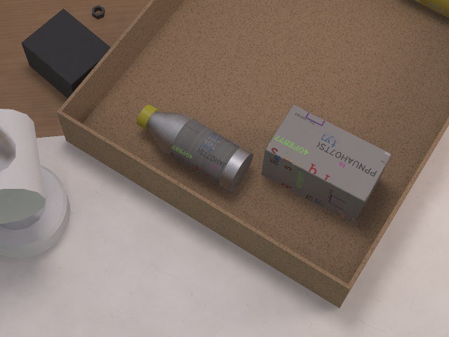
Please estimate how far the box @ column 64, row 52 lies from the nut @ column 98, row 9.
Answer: about 120 mm
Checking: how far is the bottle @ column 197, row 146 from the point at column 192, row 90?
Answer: about 120 mm
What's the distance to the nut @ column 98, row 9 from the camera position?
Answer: about 1127 mm
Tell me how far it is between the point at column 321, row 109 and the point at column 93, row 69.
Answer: about 298 mm
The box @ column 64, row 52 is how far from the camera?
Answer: about 1035 mm
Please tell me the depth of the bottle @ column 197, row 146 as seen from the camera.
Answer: about 985 mm
